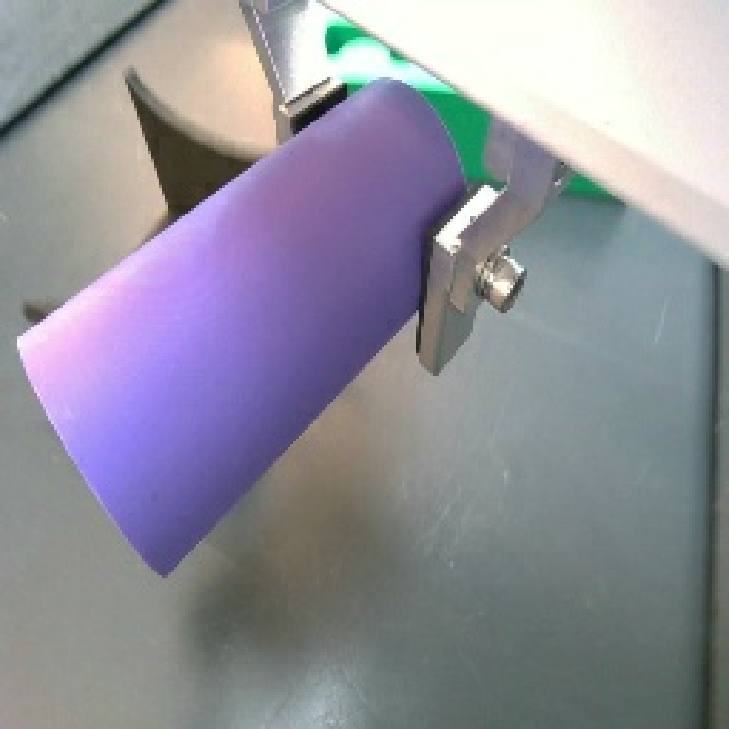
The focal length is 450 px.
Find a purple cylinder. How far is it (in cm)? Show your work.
Pixel: (189, 368)
Endpoints: (80, 465), (462, 182)
Span in the image = √((462 − 80)² + (465 − 182)²) = 475 px
True span ≈ 10.6 cm
Depth = focal length × true span / span in the image = 450 × 10.6 / 475 = 10.0 cm
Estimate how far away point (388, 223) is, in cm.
11.3
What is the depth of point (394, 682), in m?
0.176
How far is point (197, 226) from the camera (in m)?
0.102
